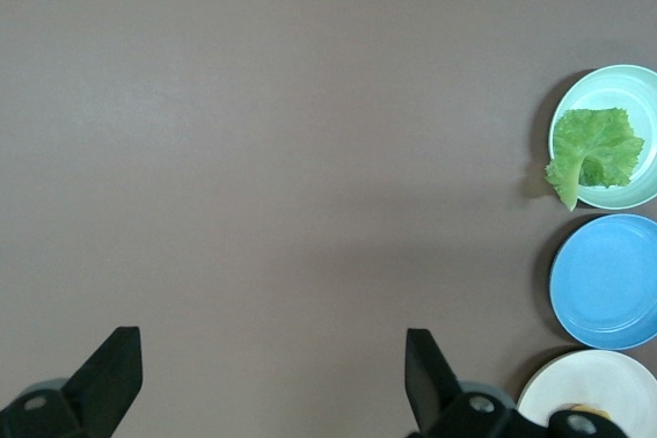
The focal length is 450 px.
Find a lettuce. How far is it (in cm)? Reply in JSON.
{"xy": [596, 146], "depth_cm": 61.7}
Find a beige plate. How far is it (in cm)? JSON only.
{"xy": [611, 378], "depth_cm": 66.2}
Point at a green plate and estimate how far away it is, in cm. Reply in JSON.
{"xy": [645, 93], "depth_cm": 62.2}
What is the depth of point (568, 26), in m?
0.62
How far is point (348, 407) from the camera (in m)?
0.66
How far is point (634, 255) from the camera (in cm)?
64.8
